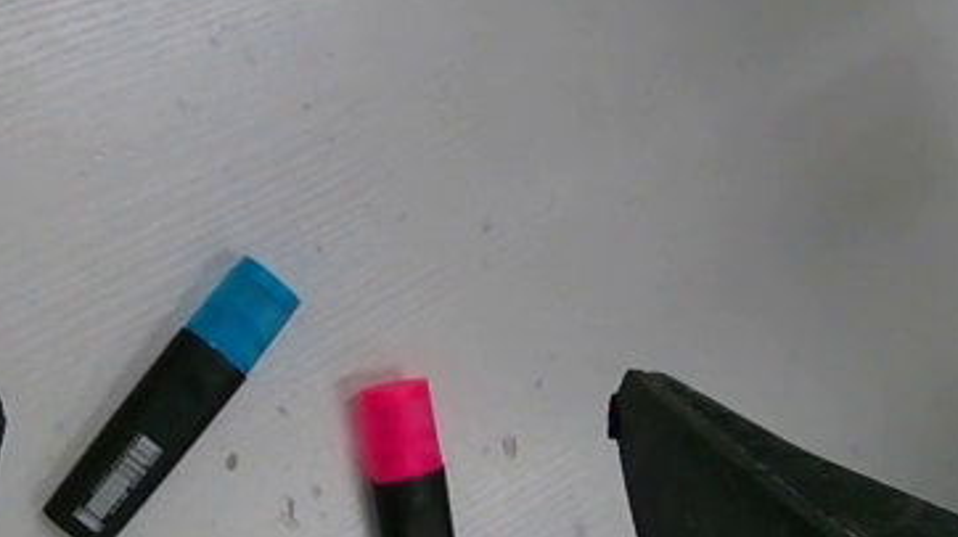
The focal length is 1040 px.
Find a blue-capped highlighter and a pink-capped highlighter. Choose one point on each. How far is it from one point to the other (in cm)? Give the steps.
Blue-capped highlighter: pixel (236, 324), depth ~ 33.8 cm
Pink-capped highlighter: pixel (395, 411), depth ~ 36.0 cm
Offset across the image ~ 6.1 cm
Depth offset = 36.0 - 33.8 = 2.2 cm
Total distance = sqrt(offset across the image**2 + depth offset**2) = sqrt(6.1**2 + 2.2**2) = 6.5 cm
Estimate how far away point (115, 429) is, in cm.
32.7
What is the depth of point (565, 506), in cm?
40.1
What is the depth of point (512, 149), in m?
0.398
